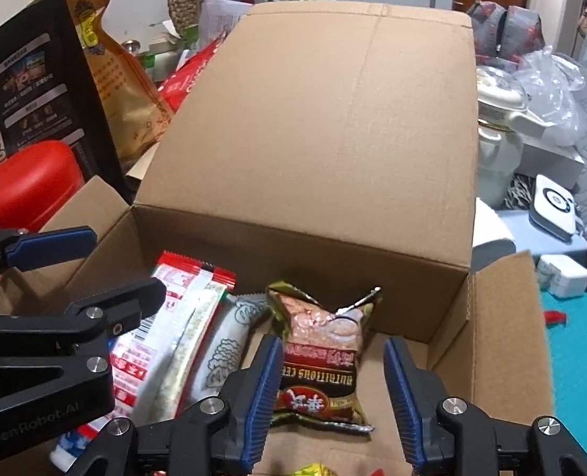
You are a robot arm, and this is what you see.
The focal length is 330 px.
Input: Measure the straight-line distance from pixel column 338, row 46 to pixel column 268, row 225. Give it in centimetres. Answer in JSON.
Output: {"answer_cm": 16.5}
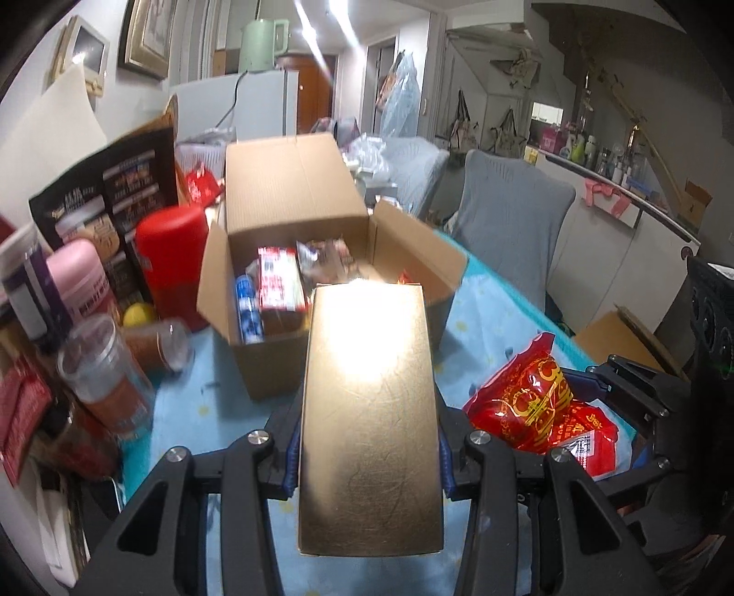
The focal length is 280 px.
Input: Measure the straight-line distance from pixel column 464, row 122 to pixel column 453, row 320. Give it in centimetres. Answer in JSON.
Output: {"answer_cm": 211.2}
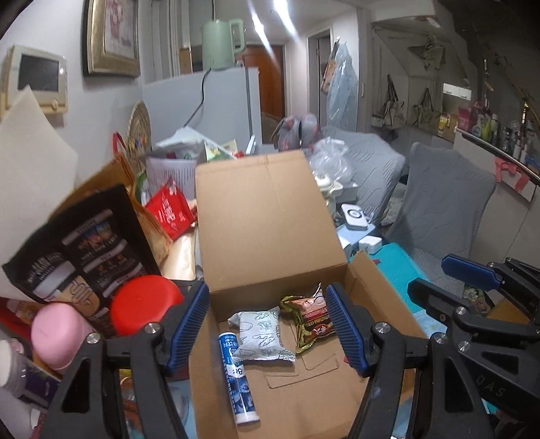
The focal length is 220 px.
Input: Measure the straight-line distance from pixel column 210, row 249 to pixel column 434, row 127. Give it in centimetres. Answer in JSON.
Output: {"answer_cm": 266.9}
